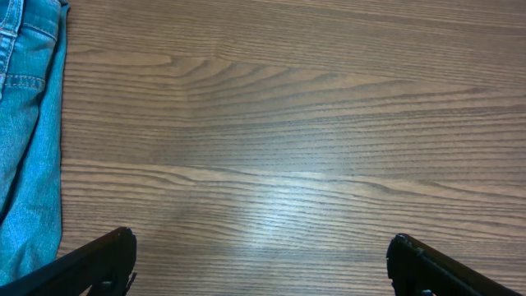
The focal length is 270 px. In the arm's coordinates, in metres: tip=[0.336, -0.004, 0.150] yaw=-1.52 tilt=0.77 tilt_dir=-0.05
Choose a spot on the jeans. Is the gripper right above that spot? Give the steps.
Jeans: pixel (34, 21)
Going straight down, the gripper lands at: (244, 237)
Gap right in the picture ~ -0.202 m
Gap up in the picture ~ 0.186 m
Picture right, in the arm's axes = (cos(yaw), sin(yaw)) = (cos(-1.52), sin(-1.52)) = (0.051, -0.999)
Picture up, in the arm's axes = (-sin(yaw), cos(yaw)) = (0.999, 0.051)
Move = gap right * picture right + gap up * picture up = -0.202 * (0.051, -0.999) + 0.186 * (0.999, 0.051) = (0.176, 0.211) m
Target = tip + move = (0.336, -0.004) + (0.176, 0.211) = (0.512, 0.207) m
Distance to move = sqrt(0.176**2 + 0.211**2) = 0.275 m
Lined up (within 0.02 m)? 0.275 >= 0.02, so no
